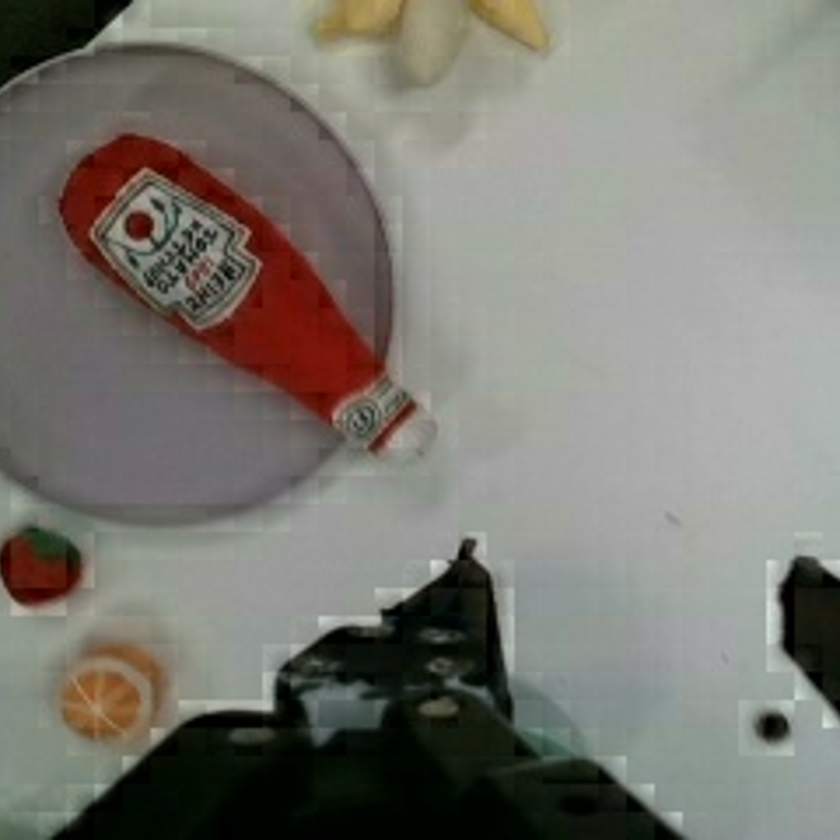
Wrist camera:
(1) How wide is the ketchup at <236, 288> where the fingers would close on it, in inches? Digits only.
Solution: 2.5
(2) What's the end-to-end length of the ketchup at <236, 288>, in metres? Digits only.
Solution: 0.221
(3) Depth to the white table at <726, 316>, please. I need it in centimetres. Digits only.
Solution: 58.2
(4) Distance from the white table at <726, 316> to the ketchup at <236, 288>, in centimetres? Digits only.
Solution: 26.1
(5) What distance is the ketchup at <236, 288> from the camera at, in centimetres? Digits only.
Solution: 52.3
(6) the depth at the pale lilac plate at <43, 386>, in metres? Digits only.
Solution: 0.570
